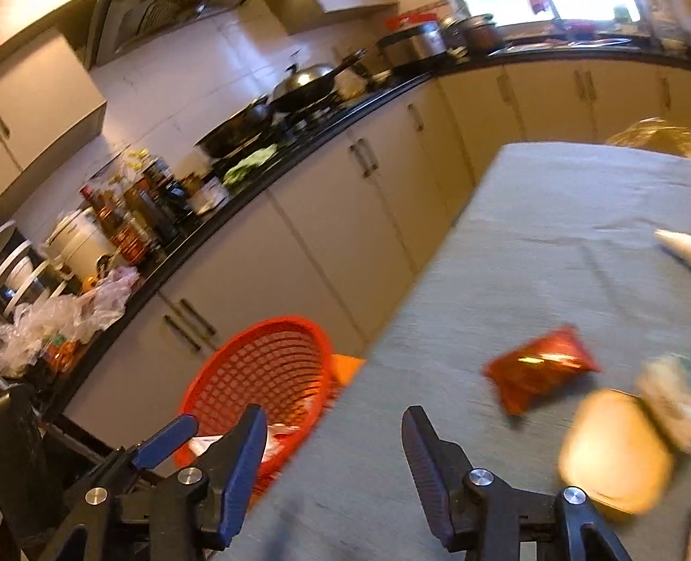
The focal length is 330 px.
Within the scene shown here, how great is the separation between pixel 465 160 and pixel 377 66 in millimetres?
755

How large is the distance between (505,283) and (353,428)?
0.177m

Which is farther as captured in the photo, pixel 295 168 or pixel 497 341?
pixel 295 168

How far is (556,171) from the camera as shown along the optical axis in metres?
0.364

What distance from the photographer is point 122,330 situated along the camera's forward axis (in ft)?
2.010

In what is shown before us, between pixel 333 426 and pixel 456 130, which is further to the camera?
pixel 456 130

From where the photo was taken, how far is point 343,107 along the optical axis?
47.55 inches

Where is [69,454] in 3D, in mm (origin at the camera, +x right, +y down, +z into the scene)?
(-723, 422, 537)

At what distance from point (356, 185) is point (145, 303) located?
753 mm

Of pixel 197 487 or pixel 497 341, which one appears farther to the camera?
pixel 497 341

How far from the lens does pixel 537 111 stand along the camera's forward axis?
117.9cm

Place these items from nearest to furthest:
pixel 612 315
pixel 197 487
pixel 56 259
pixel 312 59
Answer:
pixel 197 487 < pixel 612 315 < pixel 56 259 < pixel 312 59

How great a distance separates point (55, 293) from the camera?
703 mm

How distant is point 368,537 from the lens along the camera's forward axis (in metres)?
0.155

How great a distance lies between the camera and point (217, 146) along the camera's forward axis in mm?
984

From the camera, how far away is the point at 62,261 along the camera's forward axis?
29.61 inches

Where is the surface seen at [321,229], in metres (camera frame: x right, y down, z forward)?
(-0.073, -0.158, 1.003)

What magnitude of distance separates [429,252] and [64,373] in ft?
4.668

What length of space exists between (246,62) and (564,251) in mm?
1581

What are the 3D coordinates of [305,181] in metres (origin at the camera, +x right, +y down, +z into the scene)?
(-0.116, -0.296, 0.942)

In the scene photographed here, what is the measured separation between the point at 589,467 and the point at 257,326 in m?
0.357

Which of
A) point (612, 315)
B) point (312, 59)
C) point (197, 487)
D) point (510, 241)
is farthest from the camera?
point (312, 59)

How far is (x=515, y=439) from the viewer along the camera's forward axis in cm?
16.6
